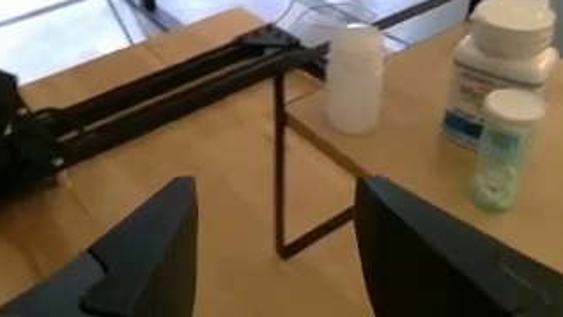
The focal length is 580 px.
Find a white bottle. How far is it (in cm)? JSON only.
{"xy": [356, 71], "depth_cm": 33.7}
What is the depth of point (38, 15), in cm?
280.0
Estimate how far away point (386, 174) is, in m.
0.324
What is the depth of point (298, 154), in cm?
56.3
